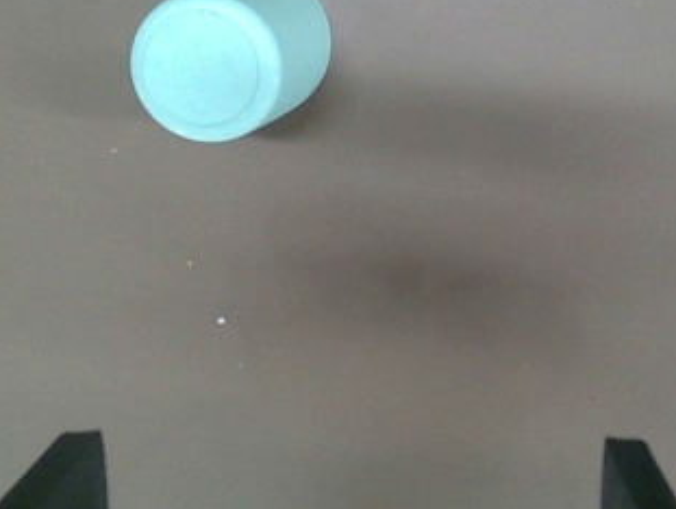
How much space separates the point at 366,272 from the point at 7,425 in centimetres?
21.6

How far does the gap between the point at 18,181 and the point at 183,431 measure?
156mm

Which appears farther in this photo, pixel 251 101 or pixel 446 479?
pixel 446 479

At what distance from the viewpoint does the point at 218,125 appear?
12.48 inches

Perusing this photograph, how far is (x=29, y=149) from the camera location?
0.422 metres

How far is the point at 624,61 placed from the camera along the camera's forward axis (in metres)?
0.366

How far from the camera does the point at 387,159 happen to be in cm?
39.9

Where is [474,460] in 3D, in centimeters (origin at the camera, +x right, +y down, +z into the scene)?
(7.3, 10.7, 45.4)

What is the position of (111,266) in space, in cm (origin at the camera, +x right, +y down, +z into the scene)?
(-11.3, 0.5, 43.9)

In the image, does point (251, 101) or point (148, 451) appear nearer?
point (251, 101)

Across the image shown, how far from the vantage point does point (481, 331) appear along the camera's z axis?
0.426 meters

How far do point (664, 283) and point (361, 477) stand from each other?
0.189 metres

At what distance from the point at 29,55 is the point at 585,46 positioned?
0.261 m

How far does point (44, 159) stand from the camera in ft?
1.386

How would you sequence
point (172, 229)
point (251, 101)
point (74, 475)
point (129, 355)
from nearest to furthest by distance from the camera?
point (74, 475) → point (251, 101) → point (172, 229) → point (129, 355)

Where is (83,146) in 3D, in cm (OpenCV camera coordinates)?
(-12.3, -5.3, 41.7)

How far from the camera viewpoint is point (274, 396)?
1.494ft

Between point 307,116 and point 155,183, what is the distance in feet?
0.274

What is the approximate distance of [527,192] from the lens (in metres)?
0.396

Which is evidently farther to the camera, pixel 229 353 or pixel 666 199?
pixel 229 353

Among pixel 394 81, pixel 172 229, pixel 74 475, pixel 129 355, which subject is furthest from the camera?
pixel 129 355

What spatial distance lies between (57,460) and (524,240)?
0.966 feet

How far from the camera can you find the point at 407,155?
1.302 ft
